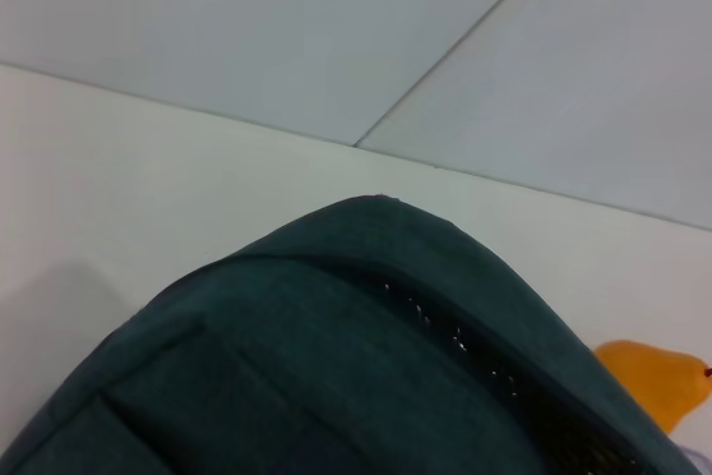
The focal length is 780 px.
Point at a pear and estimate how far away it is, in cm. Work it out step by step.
Position in the image: (670, 383)
Endpoints: (634, 342), (694, 408)
Span in pixels = sqrt((694 - 634)^2 + (408 - 342)^2) = 89 px
Real span ≈ 6.0 cm
Depth = focal length * real span / span in pixels = 780 * 6.0 / 89 = 52.6 cm
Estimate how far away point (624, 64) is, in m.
0.556
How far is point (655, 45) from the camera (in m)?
0.543
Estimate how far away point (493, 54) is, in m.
0.514
